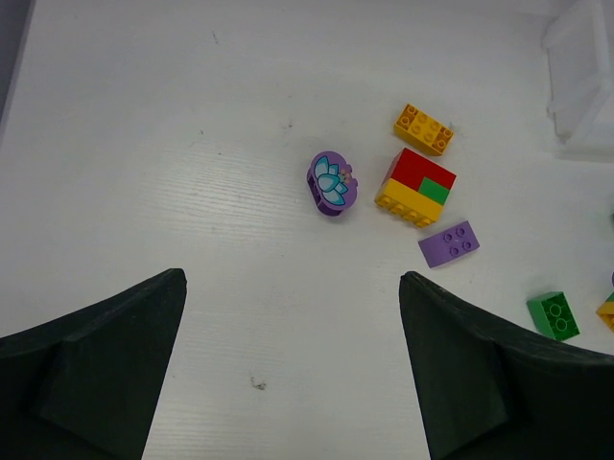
### Reading the picture downward from its upper edge, which comes last, the yellow brick near (423, 128) or the purple brick near (449, 242)?
the purple brick

### Trimming one side off the image so that the purple brick near (449, 242) is cut out, which side goes, the left or right?
right

